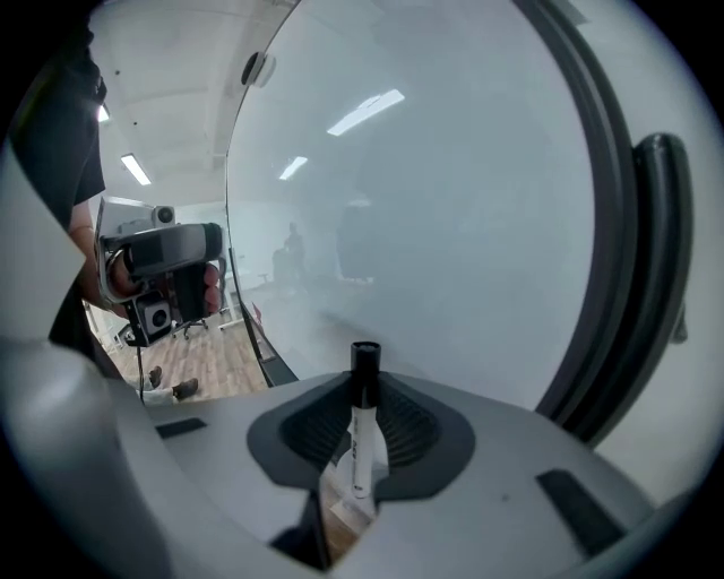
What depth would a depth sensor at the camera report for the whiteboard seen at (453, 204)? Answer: Somewhere near 7.7 centimetres.
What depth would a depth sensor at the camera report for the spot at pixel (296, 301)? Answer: Somewhere near 23.7 centimetres.
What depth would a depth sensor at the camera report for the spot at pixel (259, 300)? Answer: Somewhere near 42.5 centimetres.
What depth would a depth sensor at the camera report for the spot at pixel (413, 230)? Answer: Somewhere near 9.6 centimetres.
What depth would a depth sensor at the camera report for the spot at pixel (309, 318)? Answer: Somewhere near 21.9 centimetres.
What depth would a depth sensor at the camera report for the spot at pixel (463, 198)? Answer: Somewhere near 7.2 centimetres.
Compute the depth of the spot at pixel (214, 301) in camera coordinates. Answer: About 12.8 centimetres from the camera.
